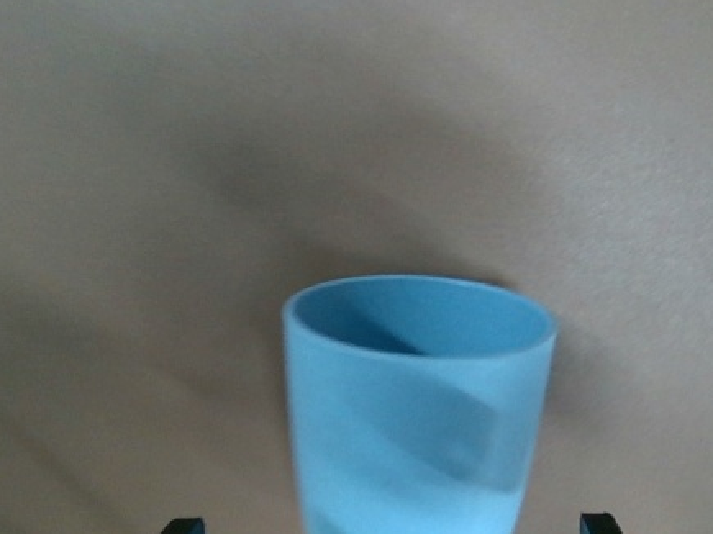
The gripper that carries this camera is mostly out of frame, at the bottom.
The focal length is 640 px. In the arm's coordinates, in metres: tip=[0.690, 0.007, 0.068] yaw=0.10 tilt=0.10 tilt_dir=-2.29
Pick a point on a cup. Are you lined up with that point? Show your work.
Cup: pixel (418, 461)
Where the gripper would land: (395, 528)
Offset right in the image ~ 0.007 m
Offset up in the image ~ 0.022 m
Image right, in the arm's axes = (cos(yaw), sin(yaw)) = (cos(0.10), sin(0.10)) = (0.995, 0.100)
Image up, in the arm's axes = (-sin(yaw), cos(yaw)) = (-0.100, 0.995)
Move = offset right * image right + offset up * image up = 0.007 * (0.995, 0.100) + 0.022 * (-0.100, 0.995) = (0.005, 0.023) m
Goal = tip + move = (0.690, 0.007) + (0.005, 0.023) = (0.695, 0.030) m
Length of the move = sqrt(0.005**2 + 0.023**2) = 0.024 m
Lined up (within 0.02 m)? 0.024 >= 0.02, so no
